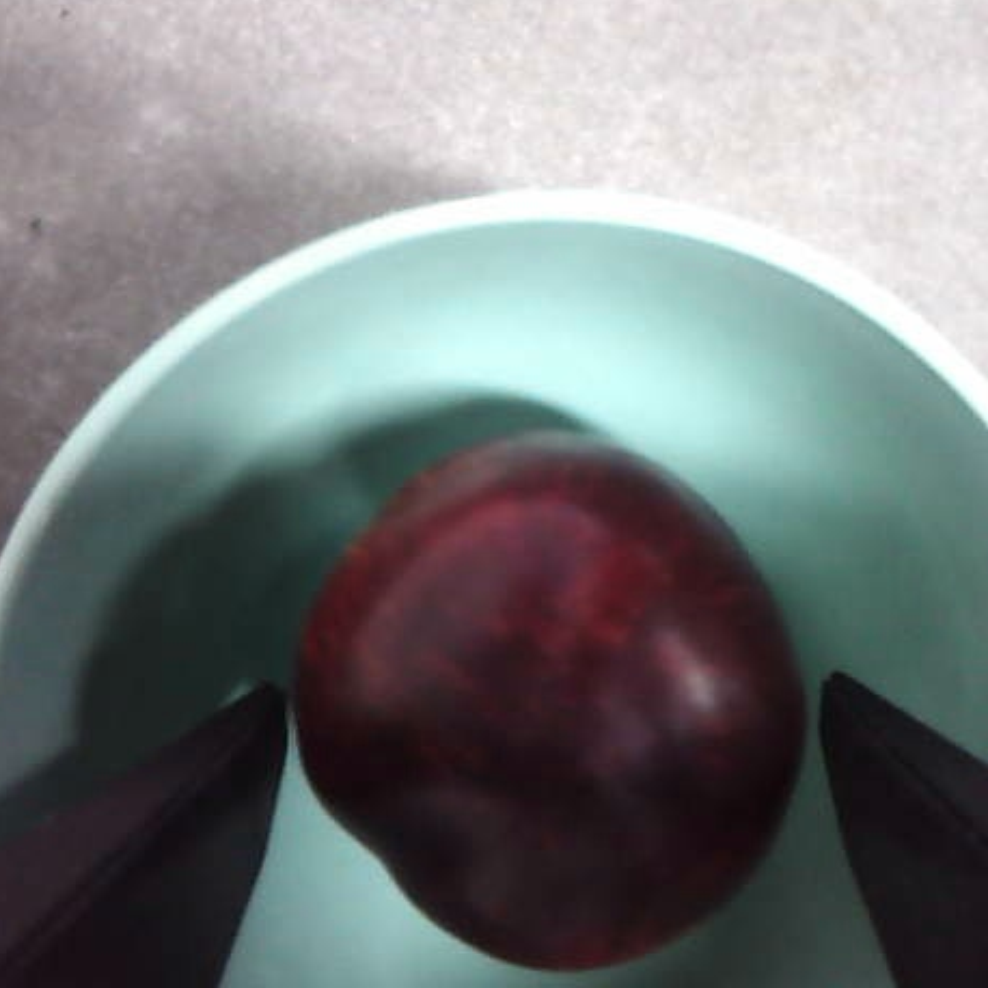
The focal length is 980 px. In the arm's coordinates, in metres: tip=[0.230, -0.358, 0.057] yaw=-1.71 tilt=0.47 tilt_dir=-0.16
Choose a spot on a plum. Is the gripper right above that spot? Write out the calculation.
Plum: at (553, 697)
Going straight down, the gripper lands at: (565, 707)
Error right in the picture ~ -0.002 m
Error up in the picture ~ 0.004 m
Picture right, in the arm's axes = (cos(yaw), sin(yaw)) = (cos(-1.71), sin(-1.71)) = (-0.139, -0.990)
Picture up, in the arm's axes = (-sin(yaw), cos(yaw)) = (0.990, -0.139)
Move = error right * picture right + error up * picture up = -0.002 * (-0.139, -0.990) + 0.004 * (0.990, -0.139) = (0.004, 0.001) m
New position = tip + move = (0.230, -0.358) + (0.004, 0.001) = (0.234, -0.357) m
Distance to move = sqrt(0.004**2 + 0.001**2) = 0.004 m
Lined up (within 0.02 m)? 0.004 < 0.02, so yes
